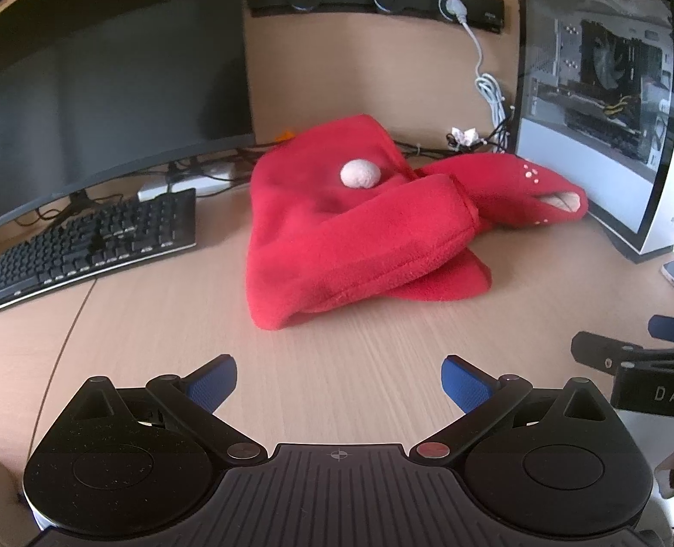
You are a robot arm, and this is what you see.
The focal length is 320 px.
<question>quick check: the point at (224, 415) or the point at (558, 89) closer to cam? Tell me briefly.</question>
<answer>Should be the point at (224, 415).</answer>
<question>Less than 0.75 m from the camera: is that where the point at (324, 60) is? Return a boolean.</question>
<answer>True</answer>
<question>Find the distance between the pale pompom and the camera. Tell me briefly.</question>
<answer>Roughly 0.403 m from the viewpoint.</answer>
